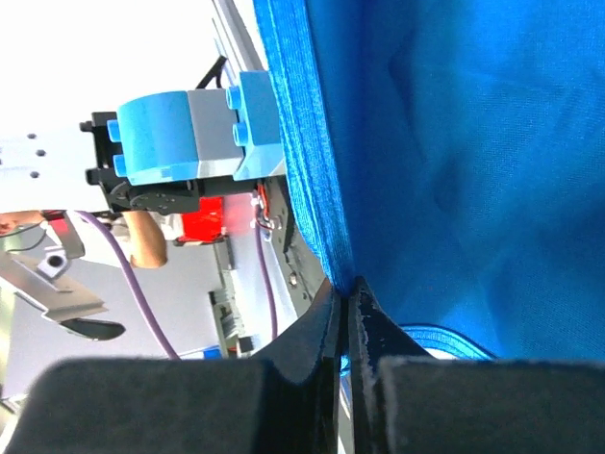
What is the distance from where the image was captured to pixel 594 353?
0.109 meters

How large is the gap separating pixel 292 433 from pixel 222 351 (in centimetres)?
240.6

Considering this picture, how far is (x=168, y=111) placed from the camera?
0.180 metres

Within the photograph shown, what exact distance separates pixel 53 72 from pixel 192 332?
1895 millimetres

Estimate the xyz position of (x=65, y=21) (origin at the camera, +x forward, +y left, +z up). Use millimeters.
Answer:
(567, 300, 263)

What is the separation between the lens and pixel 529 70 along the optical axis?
0.109 m

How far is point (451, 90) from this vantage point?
0.458ft

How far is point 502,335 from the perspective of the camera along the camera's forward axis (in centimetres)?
14.6

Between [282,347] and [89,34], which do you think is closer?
[282,347]

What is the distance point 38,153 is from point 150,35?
0.343 metres

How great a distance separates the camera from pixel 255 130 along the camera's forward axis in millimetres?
172

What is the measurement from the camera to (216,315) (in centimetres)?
239.8

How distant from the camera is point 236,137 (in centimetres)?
17.8

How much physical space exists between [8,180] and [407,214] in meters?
0.317

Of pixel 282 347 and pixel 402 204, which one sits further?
pixel 402 204

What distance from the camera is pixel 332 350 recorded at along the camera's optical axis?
83mm

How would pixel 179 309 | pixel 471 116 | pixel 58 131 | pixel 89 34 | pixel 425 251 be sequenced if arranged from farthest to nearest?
pixel 179 309
pixel 89 34
pixel 58 131
pixel 425 251
pixel 471 116

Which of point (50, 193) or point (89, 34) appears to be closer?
point (50, 193)

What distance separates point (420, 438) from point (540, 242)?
11.2 cm

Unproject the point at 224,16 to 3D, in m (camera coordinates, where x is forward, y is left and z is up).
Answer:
(0.515, 0.092, 0.253)

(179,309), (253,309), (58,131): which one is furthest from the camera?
(179,309)

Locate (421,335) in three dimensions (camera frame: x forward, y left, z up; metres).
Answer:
(0.166, -0.049, -0.044)

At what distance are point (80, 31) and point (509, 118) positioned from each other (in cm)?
62.3
